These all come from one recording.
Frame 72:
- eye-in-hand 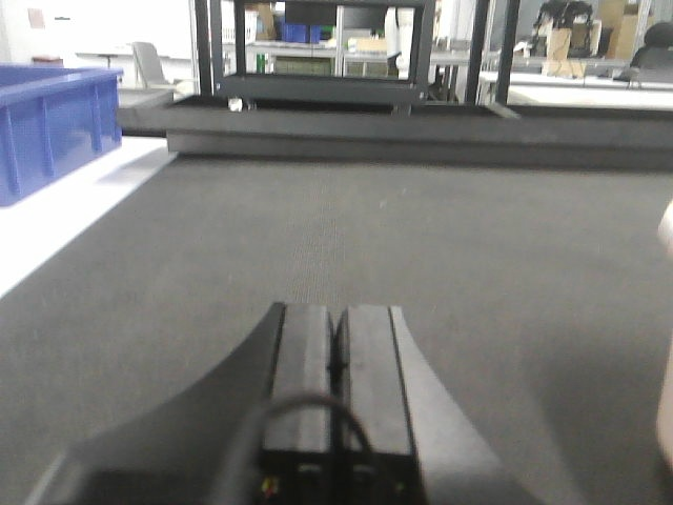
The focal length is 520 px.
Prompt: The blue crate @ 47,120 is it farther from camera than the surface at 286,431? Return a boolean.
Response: true

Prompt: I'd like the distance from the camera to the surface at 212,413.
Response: 7.4 cm

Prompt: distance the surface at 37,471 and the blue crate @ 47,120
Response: 64.1 cm

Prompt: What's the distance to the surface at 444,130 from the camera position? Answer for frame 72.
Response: 97.8 cm

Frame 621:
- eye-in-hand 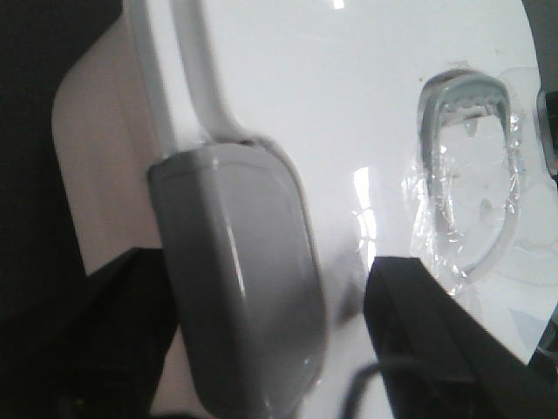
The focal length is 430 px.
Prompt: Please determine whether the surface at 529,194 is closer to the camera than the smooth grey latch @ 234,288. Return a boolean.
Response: false

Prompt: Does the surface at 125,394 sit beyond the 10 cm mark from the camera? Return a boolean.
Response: false

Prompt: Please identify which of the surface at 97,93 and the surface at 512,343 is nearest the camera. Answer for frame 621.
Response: the surface at 97,93

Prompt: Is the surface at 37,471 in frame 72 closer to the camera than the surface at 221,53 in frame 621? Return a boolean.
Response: false

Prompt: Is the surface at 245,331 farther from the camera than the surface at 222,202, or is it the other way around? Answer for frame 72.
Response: the surface at 222,202

